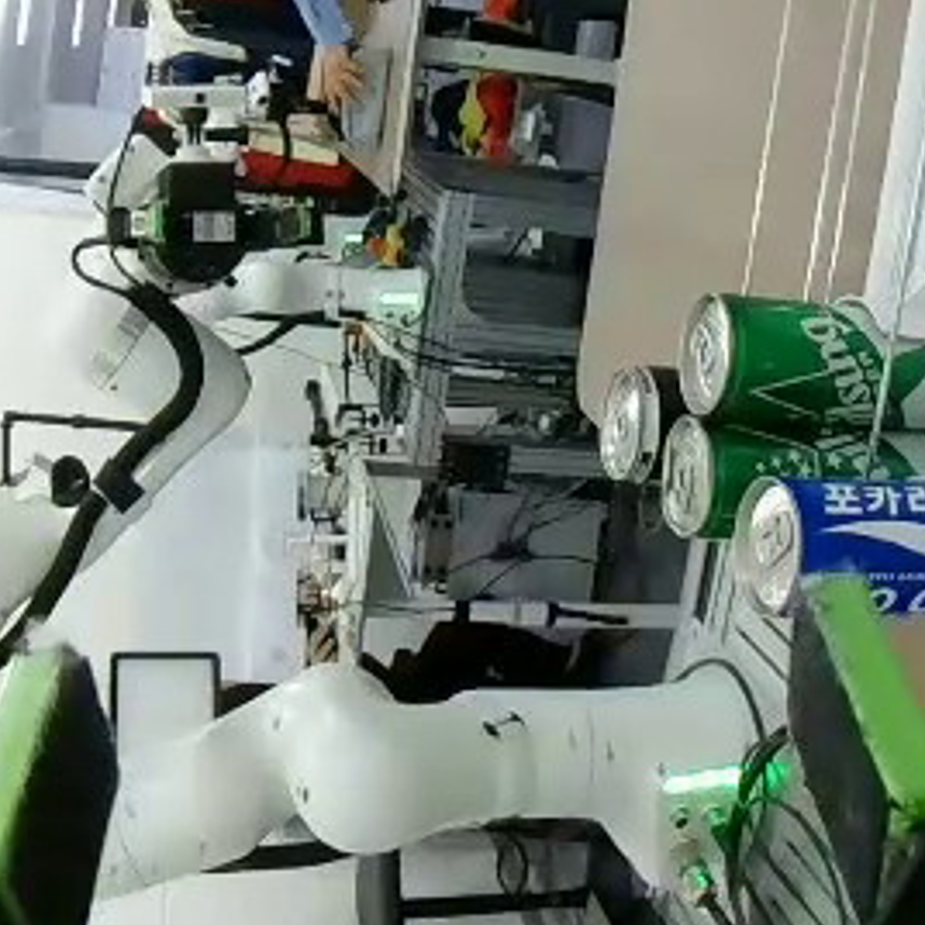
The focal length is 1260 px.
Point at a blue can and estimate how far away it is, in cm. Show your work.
Location: (895, 533)
Opposite edges: (902, 481), (902, 616)
Apparent size = 616 − 481 = 135 px
Actual size ≈ 5.1 cm
Depth = focal length × actual size / apparent size = 1260 × 5.1 / 135 = 47.6 cm
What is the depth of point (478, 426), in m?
2.915
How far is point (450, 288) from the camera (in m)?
2.425
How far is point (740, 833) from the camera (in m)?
0.967
